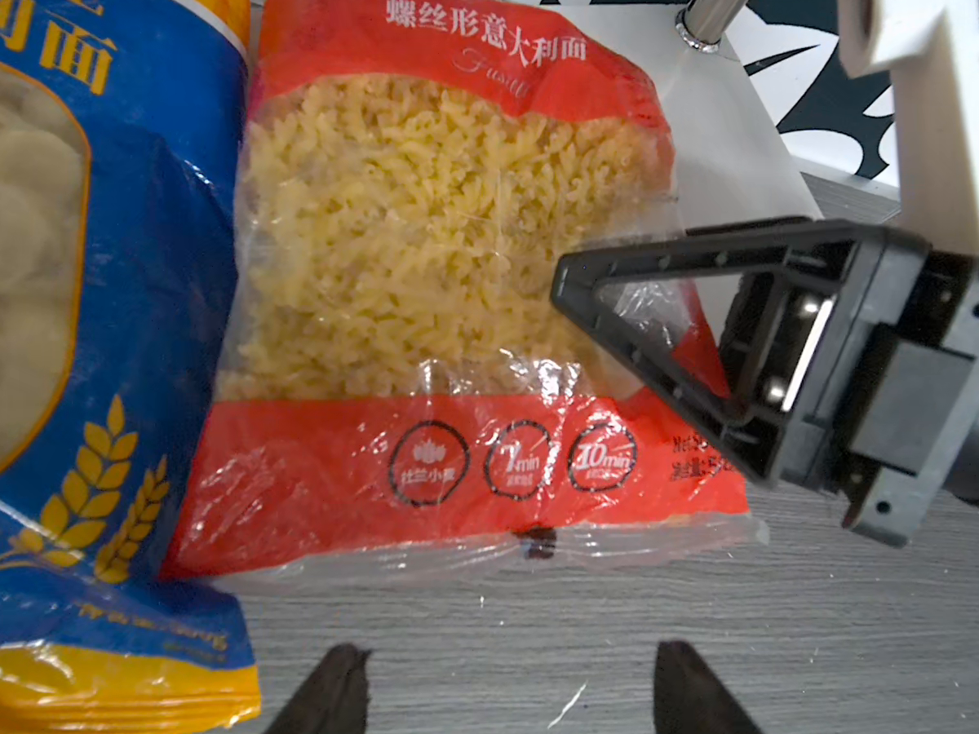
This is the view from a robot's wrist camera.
Q1. Down or up in the image: which way moves the gripper toward the red bag at [456, 139]?
A1. up

Q2. Horizontally, is the gripper to the left or right of the red bag at [456, 139] in the frame?
A2. right

Q3. Is advancing the gripper 230 millimetres too little to take its fingertips up to the red bag at [456, 139]? Reply YES or NO.
A3. NO

